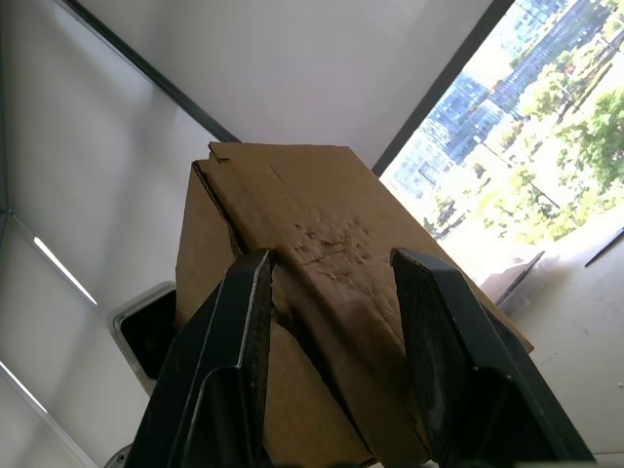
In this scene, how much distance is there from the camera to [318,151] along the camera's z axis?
6.33 inches

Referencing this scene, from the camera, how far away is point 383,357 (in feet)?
0.299

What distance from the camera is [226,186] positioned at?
4.66 inches

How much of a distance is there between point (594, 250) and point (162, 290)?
442 millimetres

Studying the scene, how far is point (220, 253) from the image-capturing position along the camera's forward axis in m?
0.123

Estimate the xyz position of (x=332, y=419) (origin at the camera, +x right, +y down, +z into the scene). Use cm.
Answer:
(0.6, 5.1, 10.3)

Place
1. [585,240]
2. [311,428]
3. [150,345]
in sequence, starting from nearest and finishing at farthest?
[311,428] → [150,345] → [585,240]

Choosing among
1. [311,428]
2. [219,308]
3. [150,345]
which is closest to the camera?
[219,308]

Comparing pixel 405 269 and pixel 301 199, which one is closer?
pixel 405 269

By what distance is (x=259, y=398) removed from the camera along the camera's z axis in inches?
2.83

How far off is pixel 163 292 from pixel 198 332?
0.500 feet

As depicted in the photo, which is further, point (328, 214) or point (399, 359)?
point (328, 214)

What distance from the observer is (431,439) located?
0.237ft

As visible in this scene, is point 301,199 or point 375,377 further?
point 301,199

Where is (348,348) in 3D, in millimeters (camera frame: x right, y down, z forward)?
(9, 28, 91)

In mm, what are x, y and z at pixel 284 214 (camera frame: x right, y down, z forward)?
(-8, -5, 117)

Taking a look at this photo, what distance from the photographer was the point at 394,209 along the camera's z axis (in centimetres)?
15.4

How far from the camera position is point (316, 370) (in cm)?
10.0

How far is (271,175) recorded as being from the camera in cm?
12.8

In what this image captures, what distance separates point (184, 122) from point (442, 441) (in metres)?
0.915

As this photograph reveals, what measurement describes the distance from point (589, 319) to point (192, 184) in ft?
1.239

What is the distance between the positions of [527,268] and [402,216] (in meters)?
0.426
